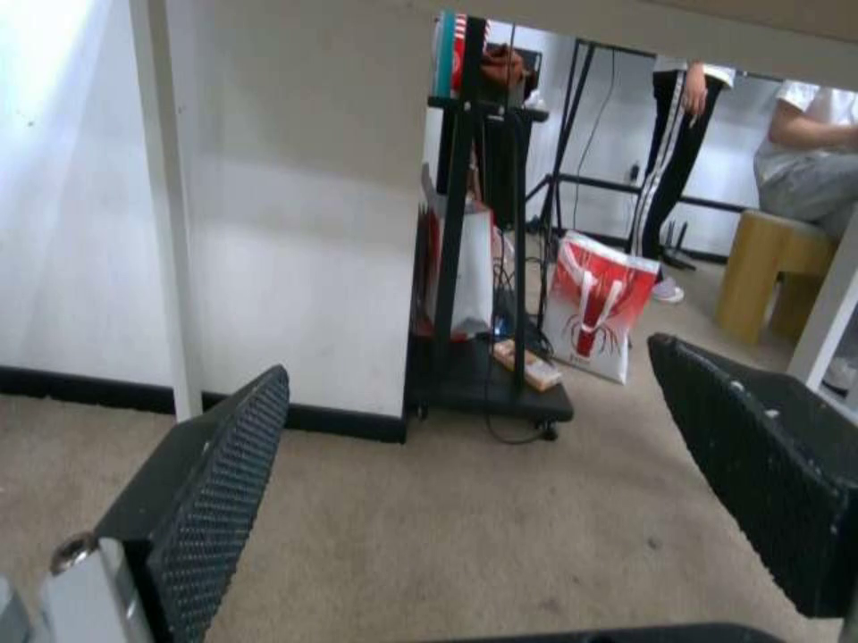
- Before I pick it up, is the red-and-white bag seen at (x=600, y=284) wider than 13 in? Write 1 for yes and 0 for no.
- 0
